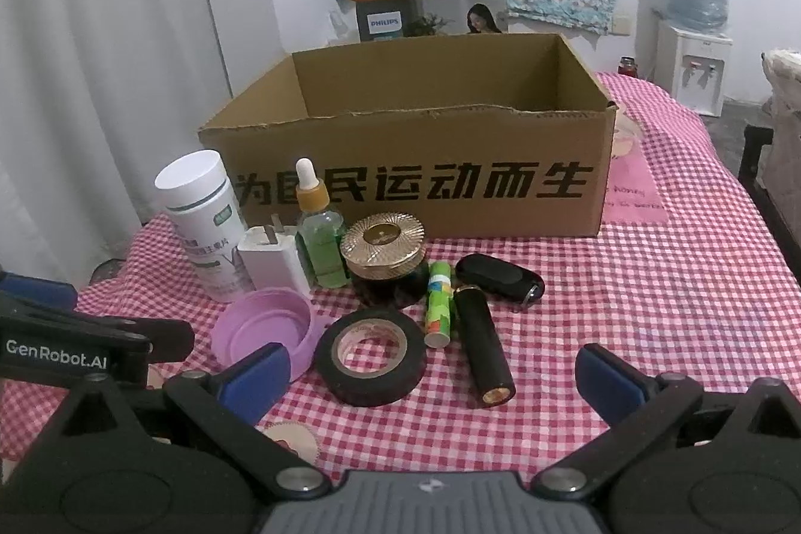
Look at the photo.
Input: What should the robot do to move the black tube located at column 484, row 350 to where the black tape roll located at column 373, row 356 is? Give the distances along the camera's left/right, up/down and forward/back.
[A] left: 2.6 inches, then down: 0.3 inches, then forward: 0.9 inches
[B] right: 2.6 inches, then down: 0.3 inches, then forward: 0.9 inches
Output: [A]
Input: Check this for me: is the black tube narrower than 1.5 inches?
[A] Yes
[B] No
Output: [A]
